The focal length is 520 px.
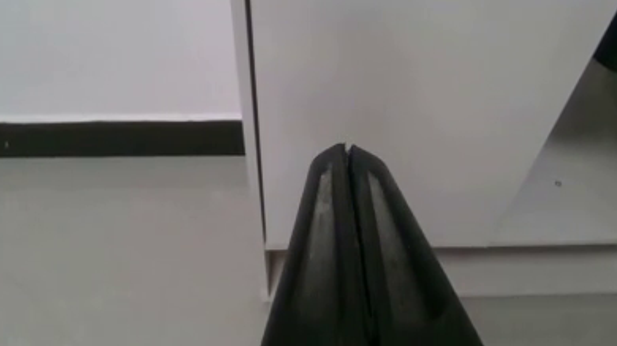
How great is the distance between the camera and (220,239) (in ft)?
2.391

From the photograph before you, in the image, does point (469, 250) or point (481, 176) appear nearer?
point (481, 176)

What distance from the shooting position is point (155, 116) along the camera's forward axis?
2.462ft

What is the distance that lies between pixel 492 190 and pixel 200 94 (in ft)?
1.384

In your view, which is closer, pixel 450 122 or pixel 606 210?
pixel 450 122

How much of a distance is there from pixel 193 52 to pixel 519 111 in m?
0.425

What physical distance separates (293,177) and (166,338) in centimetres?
31.3

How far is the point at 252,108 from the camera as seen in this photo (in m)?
0.406

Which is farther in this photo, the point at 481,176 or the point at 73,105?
the point at 73,105

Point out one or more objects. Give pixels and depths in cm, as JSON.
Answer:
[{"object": "floor", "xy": [38, 289], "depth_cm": 67.1}]

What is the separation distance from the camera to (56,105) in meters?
0.728

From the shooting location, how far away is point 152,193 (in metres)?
0.766

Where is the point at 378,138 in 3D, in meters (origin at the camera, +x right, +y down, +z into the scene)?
(0.059, -0.030, 0.441)

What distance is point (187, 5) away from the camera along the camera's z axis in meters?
0.628

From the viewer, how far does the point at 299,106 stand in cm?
41.1

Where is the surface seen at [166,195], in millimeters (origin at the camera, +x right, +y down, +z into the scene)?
(-213, 33, 767)

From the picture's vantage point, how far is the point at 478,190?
50.2cm

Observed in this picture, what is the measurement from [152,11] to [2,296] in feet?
1.372
